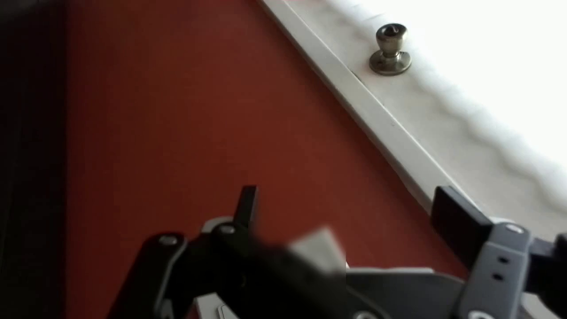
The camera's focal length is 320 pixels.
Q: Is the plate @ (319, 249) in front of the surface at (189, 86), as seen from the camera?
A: Yes.
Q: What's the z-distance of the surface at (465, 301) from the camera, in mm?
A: 73 mm.
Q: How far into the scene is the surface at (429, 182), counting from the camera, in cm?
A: Looks like 38.7 cm.
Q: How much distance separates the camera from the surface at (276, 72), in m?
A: I'd say 0.560 m.
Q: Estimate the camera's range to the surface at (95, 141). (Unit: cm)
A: Somewhere near 52.7 cm.
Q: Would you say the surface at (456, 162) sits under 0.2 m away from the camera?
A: No.
